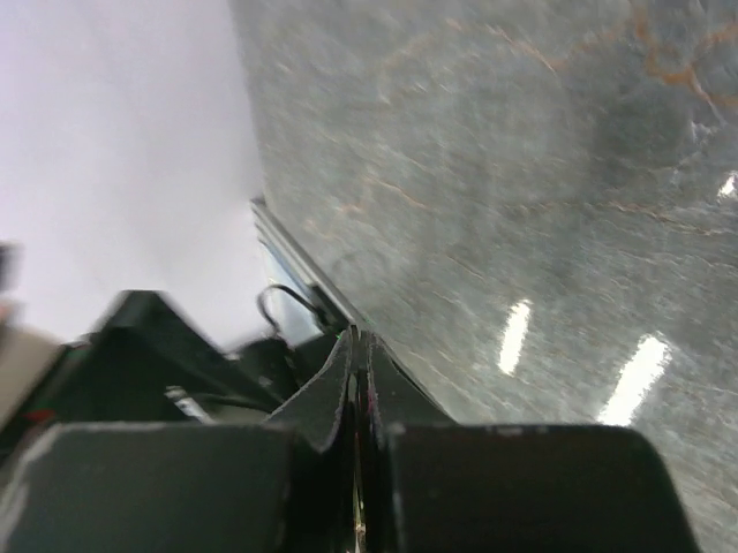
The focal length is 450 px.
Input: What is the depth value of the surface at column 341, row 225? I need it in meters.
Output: 0.442
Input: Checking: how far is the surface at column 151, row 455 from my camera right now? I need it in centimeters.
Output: 3.2
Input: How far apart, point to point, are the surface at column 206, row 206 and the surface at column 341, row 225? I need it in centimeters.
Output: 32.6
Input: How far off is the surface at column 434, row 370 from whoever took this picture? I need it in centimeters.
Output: 38.3
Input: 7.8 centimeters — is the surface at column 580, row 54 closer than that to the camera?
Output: no
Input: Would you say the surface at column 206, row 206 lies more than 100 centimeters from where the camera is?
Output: no
